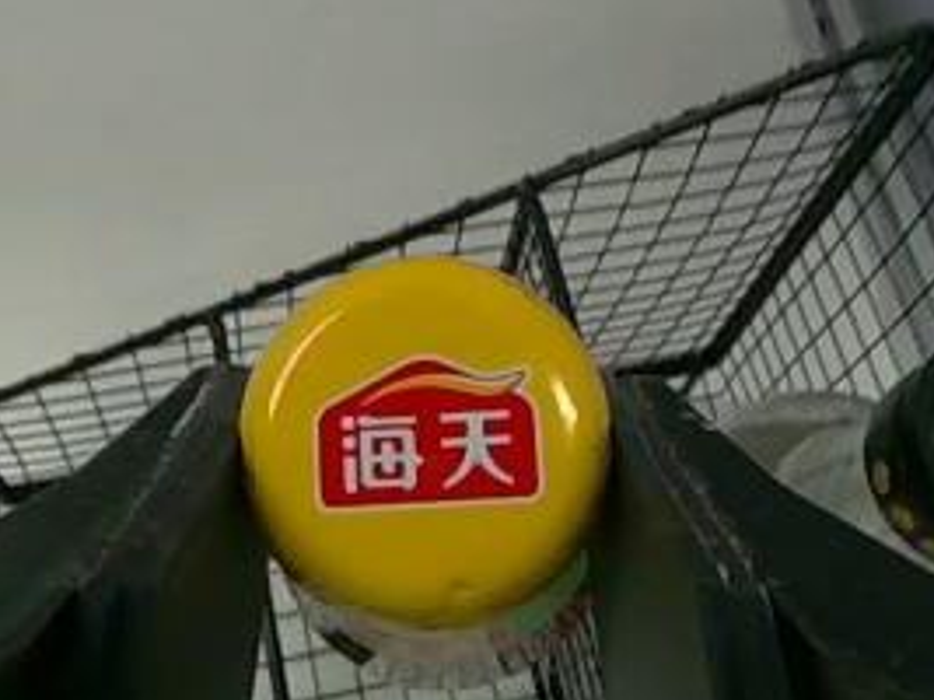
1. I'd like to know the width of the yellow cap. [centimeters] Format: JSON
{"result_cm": 2.9}
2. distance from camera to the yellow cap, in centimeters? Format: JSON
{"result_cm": 11.0}
